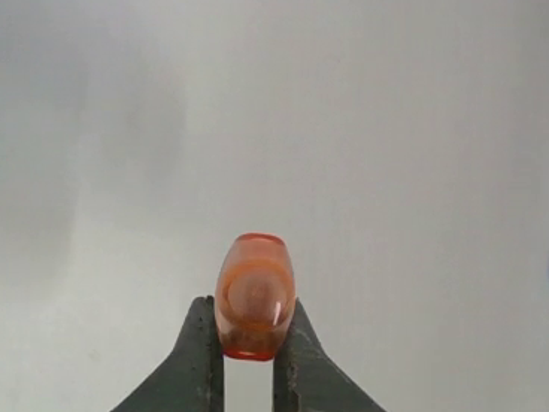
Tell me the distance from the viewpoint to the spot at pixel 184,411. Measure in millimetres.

81

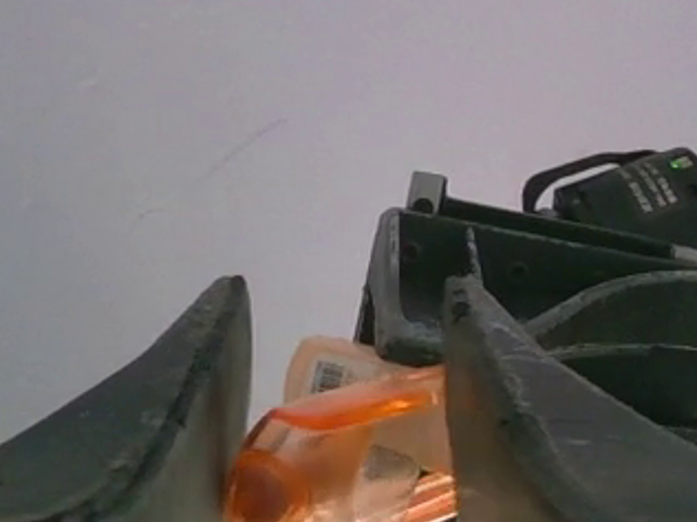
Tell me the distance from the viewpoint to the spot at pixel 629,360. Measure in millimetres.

250

